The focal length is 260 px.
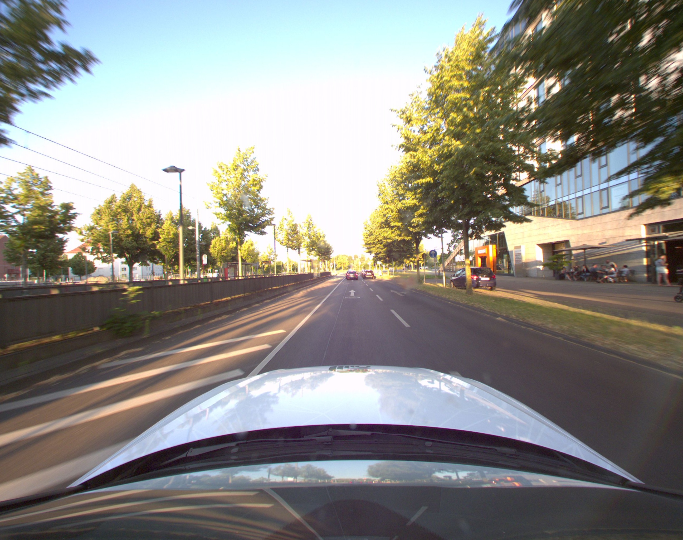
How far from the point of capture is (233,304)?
1093 cm

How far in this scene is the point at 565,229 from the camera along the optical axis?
2255cm

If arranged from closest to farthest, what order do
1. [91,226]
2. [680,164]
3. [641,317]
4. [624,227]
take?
[680,164], [641,317], [624,227], [91,226]

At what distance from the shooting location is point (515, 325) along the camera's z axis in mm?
6761

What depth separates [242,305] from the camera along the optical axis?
10.8 m

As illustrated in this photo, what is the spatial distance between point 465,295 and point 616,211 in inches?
611

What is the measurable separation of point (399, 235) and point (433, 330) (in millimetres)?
16186

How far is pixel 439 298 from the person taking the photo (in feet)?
43.2

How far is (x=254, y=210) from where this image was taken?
44.7 ft

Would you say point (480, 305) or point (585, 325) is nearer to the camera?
point (585, 325)

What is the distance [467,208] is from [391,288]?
10396 millimetres

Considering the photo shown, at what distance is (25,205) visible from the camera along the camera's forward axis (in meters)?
13.4

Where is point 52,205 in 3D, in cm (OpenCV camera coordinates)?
(-1551, -327, 1349)

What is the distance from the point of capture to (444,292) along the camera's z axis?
563 inches

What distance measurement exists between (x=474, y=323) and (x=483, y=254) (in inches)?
1307

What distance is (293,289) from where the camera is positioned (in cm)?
1959

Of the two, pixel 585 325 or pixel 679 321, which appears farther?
pixel 679 321

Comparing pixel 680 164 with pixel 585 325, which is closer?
pixel 680 164

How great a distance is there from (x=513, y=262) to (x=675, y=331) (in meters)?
28.0

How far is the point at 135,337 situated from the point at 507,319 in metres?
9.52

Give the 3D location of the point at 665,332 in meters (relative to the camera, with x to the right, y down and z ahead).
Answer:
(6.56, 1.29, 5.26)

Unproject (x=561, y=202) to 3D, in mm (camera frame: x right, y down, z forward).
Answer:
(19427, -5898, 23015)

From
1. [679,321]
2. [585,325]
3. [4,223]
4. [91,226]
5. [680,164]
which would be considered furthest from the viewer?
[91,226]
